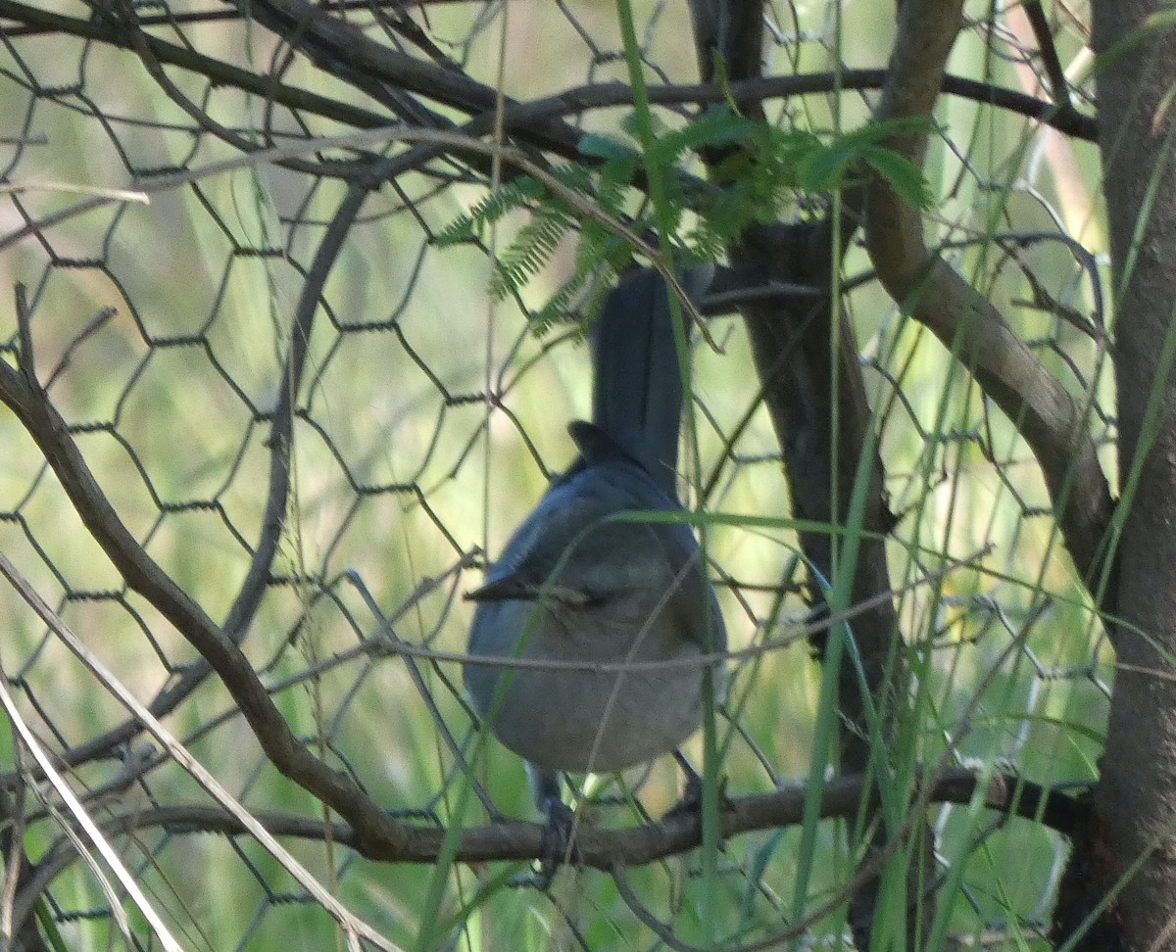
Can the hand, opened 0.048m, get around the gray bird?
no
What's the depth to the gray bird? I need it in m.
The depth is 0.657m.
